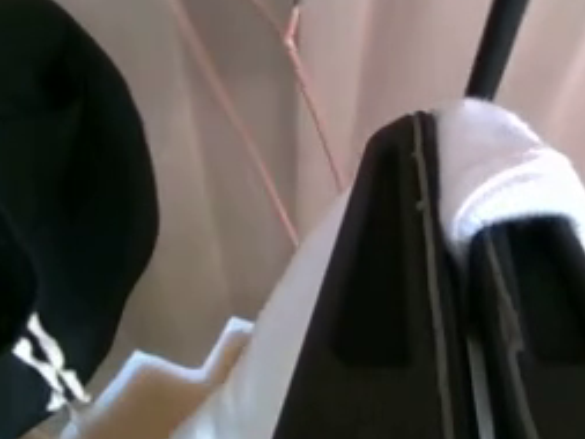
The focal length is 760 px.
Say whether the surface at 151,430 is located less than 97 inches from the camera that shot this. Yes
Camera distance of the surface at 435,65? 38.1 inches
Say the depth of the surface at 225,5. 31.5 inches
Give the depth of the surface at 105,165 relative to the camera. 24.4 inches
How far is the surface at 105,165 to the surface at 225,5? 10.5 inches
